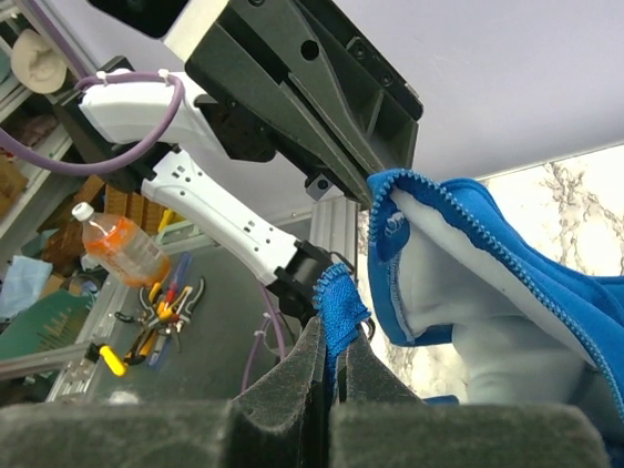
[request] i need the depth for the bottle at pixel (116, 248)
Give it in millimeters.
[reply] 795mm.
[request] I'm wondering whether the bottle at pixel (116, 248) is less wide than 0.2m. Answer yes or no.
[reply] yes
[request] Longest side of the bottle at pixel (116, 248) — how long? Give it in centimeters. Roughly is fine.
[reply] I'd say 20cm.
